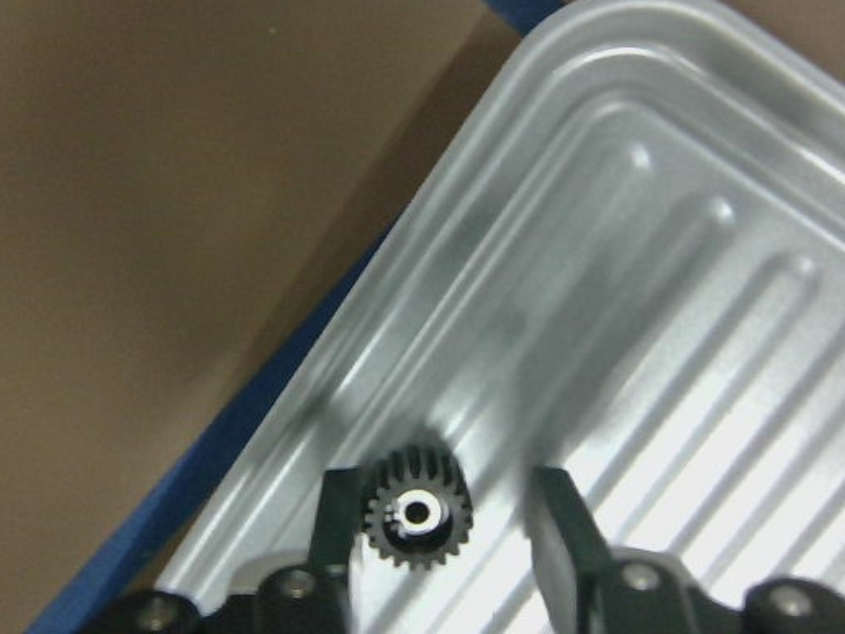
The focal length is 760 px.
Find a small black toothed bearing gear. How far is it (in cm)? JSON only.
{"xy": [420, 503], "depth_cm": 14.6}
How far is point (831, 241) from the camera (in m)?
0.147
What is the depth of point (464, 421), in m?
0.155
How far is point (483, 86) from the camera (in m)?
0.148
